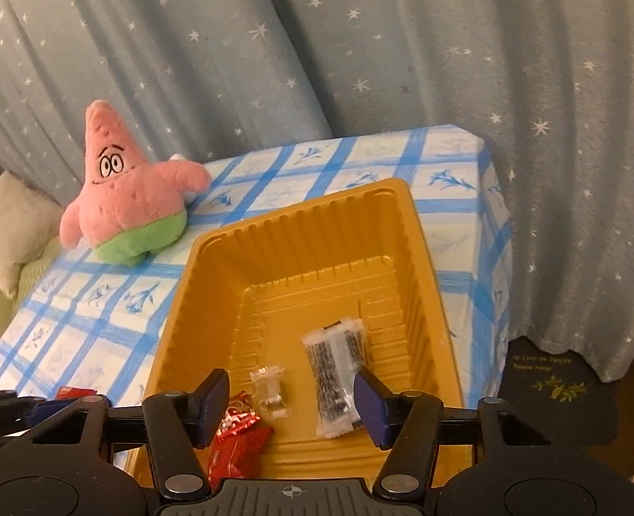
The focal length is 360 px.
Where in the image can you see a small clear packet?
[270, 387]

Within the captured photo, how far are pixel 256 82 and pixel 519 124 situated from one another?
17.76 inches

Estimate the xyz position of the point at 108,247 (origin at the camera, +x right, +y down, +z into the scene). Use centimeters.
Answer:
(-29.7, -2.0, 46.8)

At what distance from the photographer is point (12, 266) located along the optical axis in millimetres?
989

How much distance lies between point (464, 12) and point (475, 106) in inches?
6.28

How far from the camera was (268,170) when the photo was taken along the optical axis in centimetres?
61.4

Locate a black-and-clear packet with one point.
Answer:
[333, 371]

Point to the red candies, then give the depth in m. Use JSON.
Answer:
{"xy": [237, 437], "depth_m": 0.234}

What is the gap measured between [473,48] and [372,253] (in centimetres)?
38.3

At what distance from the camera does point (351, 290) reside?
33.6 centimetres

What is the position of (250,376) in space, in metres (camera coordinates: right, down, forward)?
(-0.057, 0.101, 0.302)

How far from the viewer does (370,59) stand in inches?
22.57

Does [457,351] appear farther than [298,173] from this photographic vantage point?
No

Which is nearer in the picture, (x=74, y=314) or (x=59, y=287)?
(x=74, y=314)

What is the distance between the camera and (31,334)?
50.2cm

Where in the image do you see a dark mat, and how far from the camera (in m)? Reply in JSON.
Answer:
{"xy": [554, 382], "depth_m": 0.856}

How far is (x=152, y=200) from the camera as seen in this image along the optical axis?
468 mm

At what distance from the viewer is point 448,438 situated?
0.09 m

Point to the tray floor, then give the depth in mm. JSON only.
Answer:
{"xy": [301, 297], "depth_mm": 351}

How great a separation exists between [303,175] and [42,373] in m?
0.50

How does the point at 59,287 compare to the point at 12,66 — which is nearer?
the point at 59,287

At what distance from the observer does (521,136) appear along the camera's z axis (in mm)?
545
